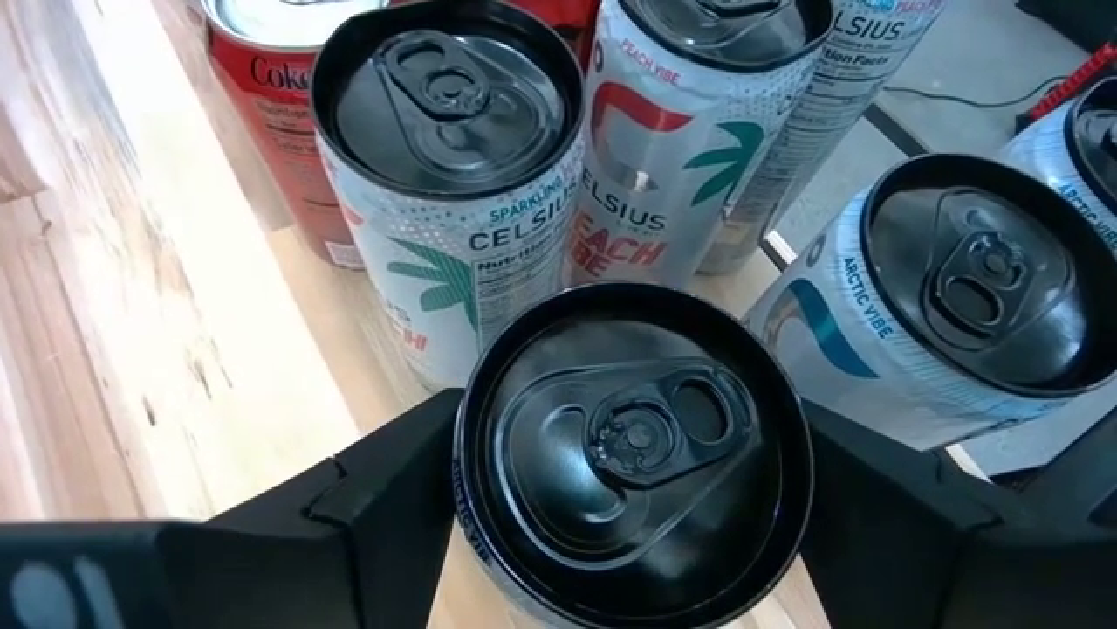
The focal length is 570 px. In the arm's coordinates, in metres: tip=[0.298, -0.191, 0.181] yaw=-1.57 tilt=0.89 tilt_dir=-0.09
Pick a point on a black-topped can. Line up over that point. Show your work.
Black-topped can: at (634, 472)
Spot straight below the gripper: (619, 414)
Gap right in the picture ~ -0.002 m
Gap up in the picture ~ -0.016 m
Picture right, in the arm's axes = (cos(yaw), sin(yaw)) = (cos(-1.57), sin(-1.57)) = (0.001, -1.000)
Picture up, in the arm's axes = (-sin(yaw), cos(yaw)) = (1.000, 0.001)
Move = gap right * picture right + gap up * picture up = -0.002 * (0.001, -1.000) + (-0.016) * (1.000, 0.001) = (-0.016, 0.002) m
Target = tip + move = (0.298, -0.191) + (-0.016, 0.002) = (0.282, -0.189) m
Distance to move = sqrt((-0.016)**2 + 0.002**2) = 0.016 m
Lined up to begin with (within 0.02 m)? 0.016 < 0.02, so yes
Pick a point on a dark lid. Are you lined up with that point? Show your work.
Dark lid: at (990, 261)
Spot straight below the gripper: (619, 414)
Gap right in the picture ~ 0.072 m
Gap up in the picture ~ 0.027 m
Picture right, in the arm's axes = (cos(yaw), sin(yaw)) = (cos(-1.57), sin(-1.57)) = (0.001, -1.000)
Picture up, in the arm's axes = (-sin(yaw), cos(yaw)) = (1.000, 0.001)
Move = gap right * picture right + gap up * picture up = 0.072 * (0.001, -1.000) + 0.027 * (1.000, 0.001) = (0.027, -0.072) m
Target = tip + move = (0.298, -0.191) + (0.027, -0.072) = (0.325, -0.263) m
Distance to move = sqrt(0.027**2 + (-0.072)**2) = 0.077 m
Lined up (within 0.02 m)? 0.077 >= 0.02, so no
